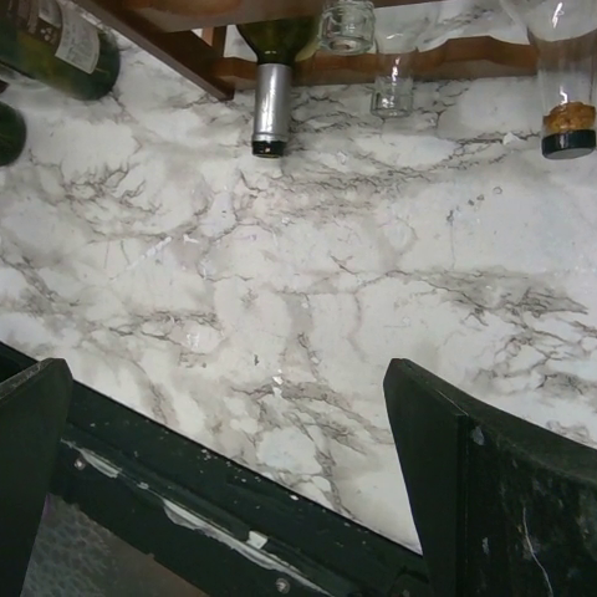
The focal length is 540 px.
> If this photo were rotated 180 degrees, which would then sit nearer the bottom edge, the wine bottle @ (279, 37) or the black cap @ (565, 146)?
A) the black cap B) the wine bottle
B
> Which direction, left or right as seen in the image, should the wine bottle @ (279, 37) be nudged to get it closer to the black cap @ (565, 146)?
A) right B) left
A
> If this photo were mirrored left-to-right, would the wine bottle @ (279, 37) appear on the left or right of the black cap @ (565, 146)?
A) right B) left
A
